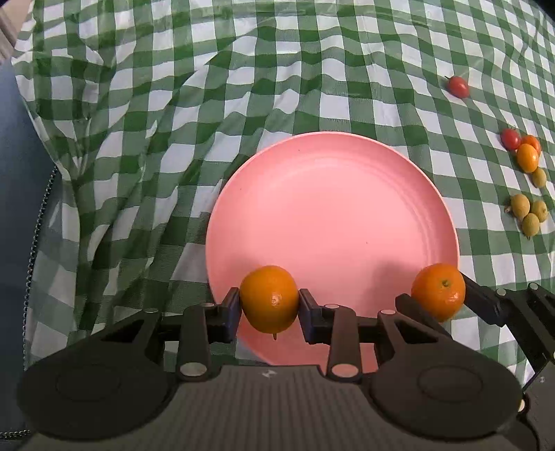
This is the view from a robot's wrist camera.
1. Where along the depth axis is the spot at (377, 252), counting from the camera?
8 inches
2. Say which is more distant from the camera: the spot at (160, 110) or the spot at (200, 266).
the spot at (160, 110)
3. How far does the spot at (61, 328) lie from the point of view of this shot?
6 inches
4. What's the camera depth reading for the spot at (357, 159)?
8 inches
